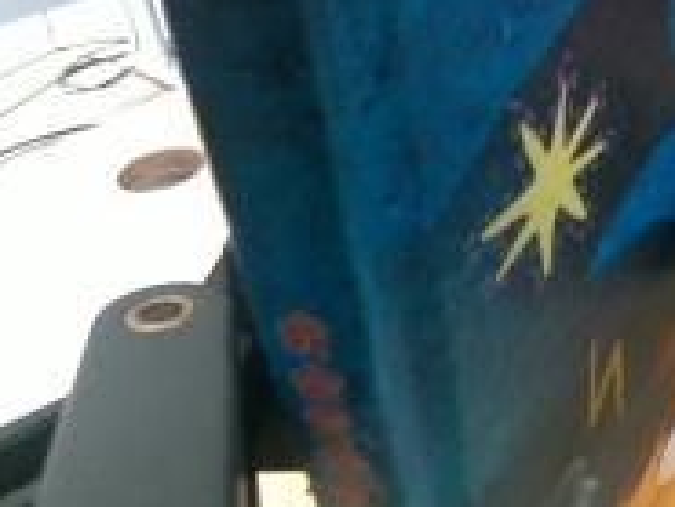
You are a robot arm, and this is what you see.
What's the depth to the surface at (169, 202) (centimeters)? Answer in a sentence. From where the picture was taken, the surface at (169, 202) is about 44.2 cm away.
What's the range from the camera to the surface at (129, 78) (centimeters)? Answer in a sentence. The camera sees the surface at (129, 78) at a depth of 212.9 cm.
How far away does the surface at (348, 392) sit from the point where this was shot (centimeters)? Answer in a sentence. Measured from the camera, the surface at (348, 392) is 6.7 cm away.
Give an estimate of the distance between the surface at (494, 501) and the surface at (140, 465). Answer in centimeters. Answer in a sentence. The segment joining the surface at (494, 501) and the surface at (140, 465) has a length of 3.8 cm.
Check: the surface at (140, 465) nearer than 3.1 cm to camera? (Y/N) N
The surface at (494, 501) is how far from the camera (centimeters)? Answer in a sentence. From the lens, the surface at (494, 501) is about 8.2 cm away.
Looking at this photo, what's the depth of the surface at (297, 227) (centimeters)? Answer in a sentence. From the lens, the surface at (297, 227) is about 5.9 cm away.
Distance between the surface at (348, 392) and the surface at (297, 227) please
Answer in centimeters. Answer in a sentence. Taking depth into account, the surface at (348, 392) and the surface at (297, 227) are 1.6 cm apart.
